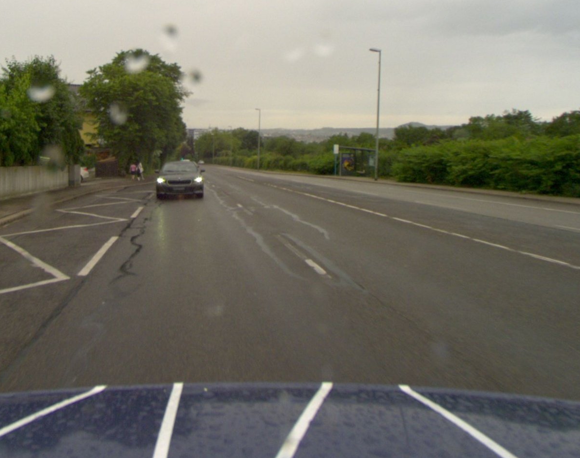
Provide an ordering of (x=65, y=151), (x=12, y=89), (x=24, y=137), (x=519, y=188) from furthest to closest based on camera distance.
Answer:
(x=519, y=188), (x=65, y=151), (x=12, y=89), (x=24, y=137)

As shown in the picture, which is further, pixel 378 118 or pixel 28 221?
pixel 378 118

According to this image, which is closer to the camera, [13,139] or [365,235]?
[365,235]

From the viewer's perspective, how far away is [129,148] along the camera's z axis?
33343mm

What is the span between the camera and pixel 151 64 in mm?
38838

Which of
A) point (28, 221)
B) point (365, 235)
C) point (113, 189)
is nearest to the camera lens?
point (365, 235)

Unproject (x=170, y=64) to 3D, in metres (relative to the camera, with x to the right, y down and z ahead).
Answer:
(-12.65, -17.24, 43.21)

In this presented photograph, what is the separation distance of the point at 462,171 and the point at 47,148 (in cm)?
2287

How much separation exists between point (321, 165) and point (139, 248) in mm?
42456

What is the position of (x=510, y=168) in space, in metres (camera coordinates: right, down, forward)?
(10.50, -3.27, 25.55)

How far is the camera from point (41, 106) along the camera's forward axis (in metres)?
15.6

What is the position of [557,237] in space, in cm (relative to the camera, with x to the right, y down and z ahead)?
(509, 4, 1063)

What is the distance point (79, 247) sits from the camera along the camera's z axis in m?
7.83

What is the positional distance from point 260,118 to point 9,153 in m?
59.9

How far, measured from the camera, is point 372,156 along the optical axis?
42.9 metres

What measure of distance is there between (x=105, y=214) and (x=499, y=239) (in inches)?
387

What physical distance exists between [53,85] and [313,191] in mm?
12596

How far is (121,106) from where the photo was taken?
2975cm

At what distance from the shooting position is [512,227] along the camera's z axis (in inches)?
471

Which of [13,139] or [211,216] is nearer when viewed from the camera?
[211,216]

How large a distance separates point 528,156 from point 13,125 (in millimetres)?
22162

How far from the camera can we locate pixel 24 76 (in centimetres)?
1445

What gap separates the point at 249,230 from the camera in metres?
10.1
